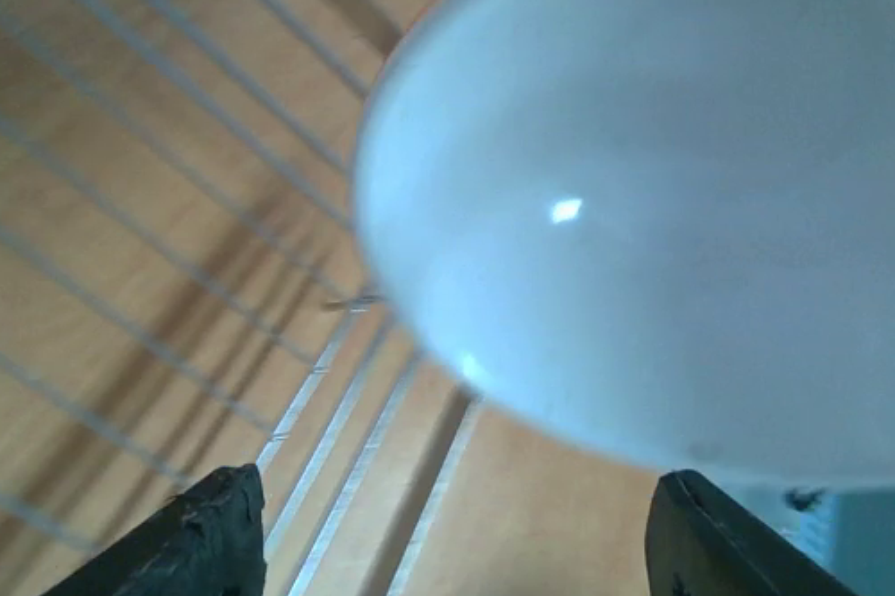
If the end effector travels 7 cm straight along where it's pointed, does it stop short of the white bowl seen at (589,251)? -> no
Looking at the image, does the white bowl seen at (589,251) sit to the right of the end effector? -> yes
